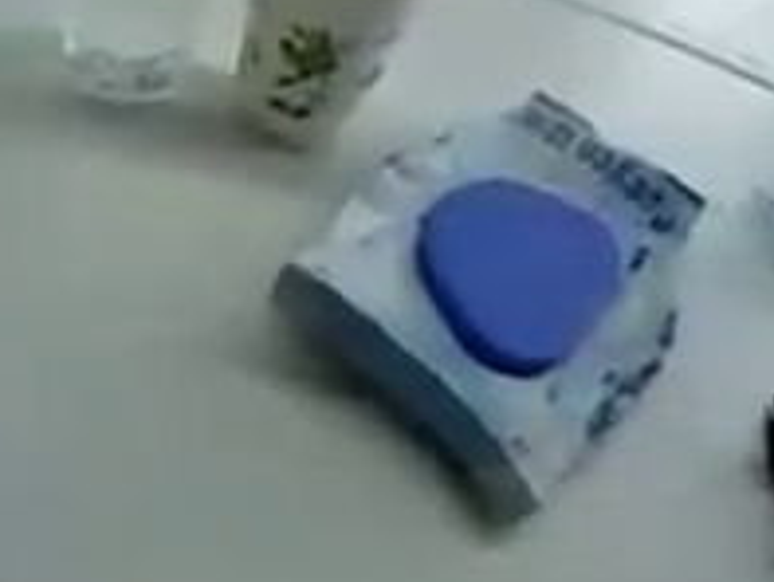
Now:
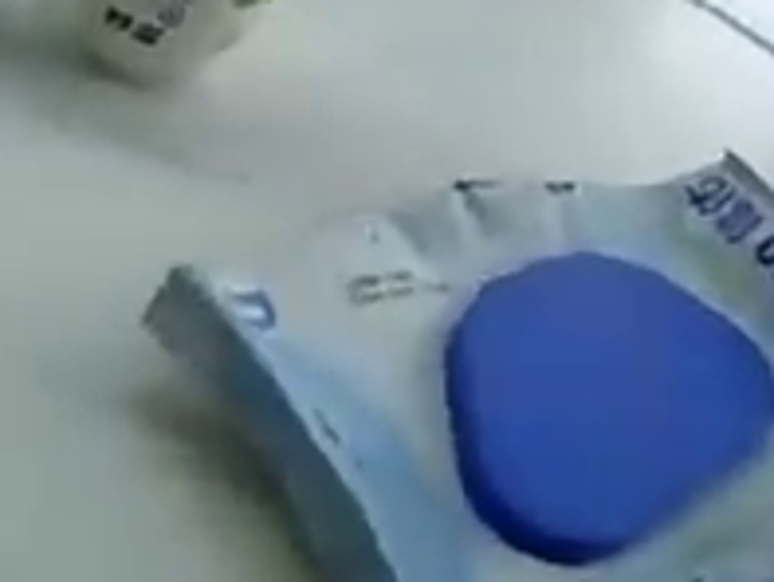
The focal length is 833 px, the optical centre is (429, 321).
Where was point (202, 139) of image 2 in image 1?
[342, 176]
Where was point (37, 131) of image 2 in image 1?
[242, 180]
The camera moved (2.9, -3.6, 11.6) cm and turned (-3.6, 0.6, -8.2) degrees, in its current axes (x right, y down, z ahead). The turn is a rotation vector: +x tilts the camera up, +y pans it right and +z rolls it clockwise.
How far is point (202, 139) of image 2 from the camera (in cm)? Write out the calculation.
In image 1: (342, 176)
Lens distortion: too large to triangulate
Depth ≈ 19.9 cm
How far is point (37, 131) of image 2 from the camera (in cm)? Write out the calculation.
In image 1: (242, 180)
Lens distortion: too large to triangulate
Depth ≈ 17.5 cm
